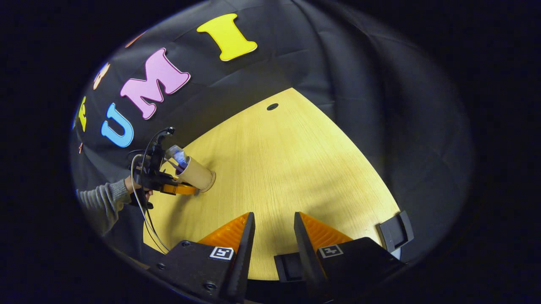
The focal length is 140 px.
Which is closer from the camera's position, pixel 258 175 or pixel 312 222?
pixel 312 222

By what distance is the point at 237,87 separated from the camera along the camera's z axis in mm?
529

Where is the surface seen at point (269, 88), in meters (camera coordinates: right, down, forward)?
(-0.008, -0.360, 0.569)

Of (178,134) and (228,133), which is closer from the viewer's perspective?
(228,133)

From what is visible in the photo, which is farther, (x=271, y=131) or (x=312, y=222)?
(x=271, y=131)

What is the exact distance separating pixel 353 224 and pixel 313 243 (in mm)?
119

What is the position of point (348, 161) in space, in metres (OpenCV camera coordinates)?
(0.143, 0.011, 0.224)

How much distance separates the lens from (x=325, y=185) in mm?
217

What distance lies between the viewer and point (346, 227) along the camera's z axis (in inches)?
5.99

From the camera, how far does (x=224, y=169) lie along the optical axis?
15.41 inches

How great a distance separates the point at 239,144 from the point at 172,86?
45.9 cm

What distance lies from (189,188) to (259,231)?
0.267 metres

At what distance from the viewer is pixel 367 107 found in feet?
1.276

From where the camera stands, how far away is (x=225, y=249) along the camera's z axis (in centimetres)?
6.8

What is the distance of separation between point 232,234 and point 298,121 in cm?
35.9

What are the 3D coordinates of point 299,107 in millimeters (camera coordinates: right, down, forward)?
(98, -190, 427)

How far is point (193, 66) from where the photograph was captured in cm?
37.5

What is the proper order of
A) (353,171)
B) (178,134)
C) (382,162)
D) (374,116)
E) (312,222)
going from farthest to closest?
1. (178,134)
2. (382,162)
3. (374,116)
4. (353,171)
5. (312,222)

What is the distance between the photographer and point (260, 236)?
20.7 cm

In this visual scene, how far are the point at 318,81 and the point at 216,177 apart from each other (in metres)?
0.605

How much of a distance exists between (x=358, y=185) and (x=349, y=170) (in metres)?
0.036

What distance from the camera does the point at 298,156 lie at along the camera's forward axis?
294 mm

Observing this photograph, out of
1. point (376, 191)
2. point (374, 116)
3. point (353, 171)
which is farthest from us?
point (374, 116)
